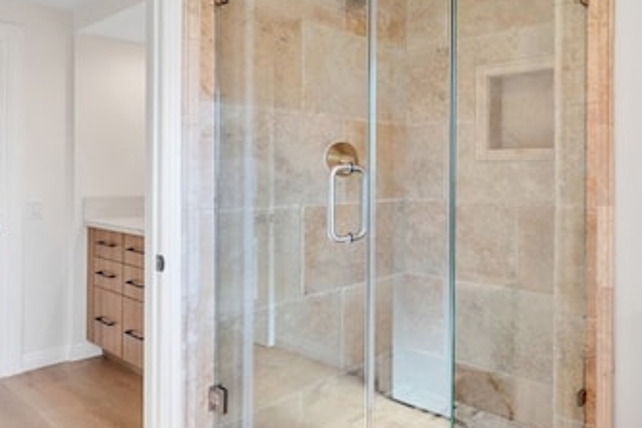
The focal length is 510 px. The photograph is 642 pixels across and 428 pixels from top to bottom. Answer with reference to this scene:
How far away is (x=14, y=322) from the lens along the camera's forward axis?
3591 millimetres

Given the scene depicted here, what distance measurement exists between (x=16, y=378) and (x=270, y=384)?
82.3 inches

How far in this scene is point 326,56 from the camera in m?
2.14

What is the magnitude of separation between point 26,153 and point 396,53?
258cm

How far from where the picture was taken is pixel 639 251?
5.56 ft

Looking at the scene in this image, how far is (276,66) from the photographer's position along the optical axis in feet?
6.90

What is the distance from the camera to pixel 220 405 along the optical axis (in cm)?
212

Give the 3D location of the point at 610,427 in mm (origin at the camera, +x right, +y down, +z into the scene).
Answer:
(1101, 808, 1822)

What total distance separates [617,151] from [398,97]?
951mm

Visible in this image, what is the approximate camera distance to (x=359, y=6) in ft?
6.88

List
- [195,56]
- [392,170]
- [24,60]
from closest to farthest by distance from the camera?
1. [195,56]
2. [392,170]
3. [24,60]

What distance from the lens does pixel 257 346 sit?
2179 mm

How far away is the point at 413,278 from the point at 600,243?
92cm

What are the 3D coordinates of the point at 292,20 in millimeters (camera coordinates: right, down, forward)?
(-106, -814, 2111)

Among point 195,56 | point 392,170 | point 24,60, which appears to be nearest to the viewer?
point 195,56

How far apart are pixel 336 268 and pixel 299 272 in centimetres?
15

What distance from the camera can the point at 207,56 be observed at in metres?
1.97

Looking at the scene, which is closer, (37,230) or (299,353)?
(299,353)

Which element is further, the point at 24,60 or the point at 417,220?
the point at 24,60

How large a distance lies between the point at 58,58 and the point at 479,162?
293 centimetres

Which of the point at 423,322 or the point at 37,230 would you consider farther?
the point at 37,230

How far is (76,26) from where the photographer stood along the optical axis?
360 centimetres

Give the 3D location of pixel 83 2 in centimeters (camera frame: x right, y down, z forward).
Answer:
(-146, -136, 344)
